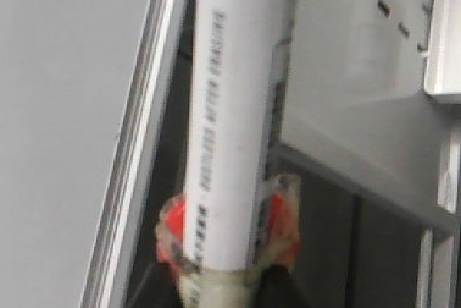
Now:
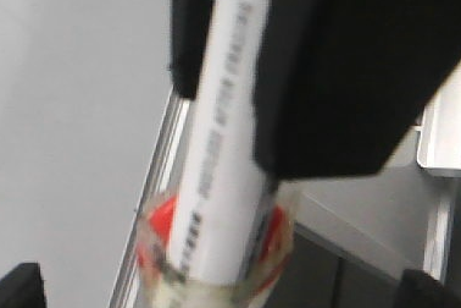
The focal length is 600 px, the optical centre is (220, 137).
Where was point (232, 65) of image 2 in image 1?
moved
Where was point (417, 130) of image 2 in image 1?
[423, 56]
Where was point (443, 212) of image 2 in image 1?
[455, 141]
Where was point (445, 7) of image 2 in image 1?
moved
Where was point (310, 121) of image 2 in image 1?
moved
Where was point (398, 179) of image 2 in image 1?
[406, 109]
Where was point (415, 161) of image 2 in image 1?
[422, 89]
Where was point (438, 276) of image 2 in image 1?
[453, 209]
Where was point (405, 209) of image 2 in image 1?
[415, 139]
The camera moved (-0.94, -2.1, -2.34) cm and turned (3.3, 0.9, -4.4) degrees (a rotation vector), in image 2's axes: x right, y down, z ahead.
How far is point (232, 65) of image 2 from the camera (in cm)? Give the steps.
Same point in image 1: it moved, so can't triangulate
Estimated depth ≈ 7.1 cm
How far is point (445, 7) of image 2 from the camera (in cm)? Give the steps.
Same point in image 1: it moved, so can't triangulate
Estimated depth ≈ 6.5 cm
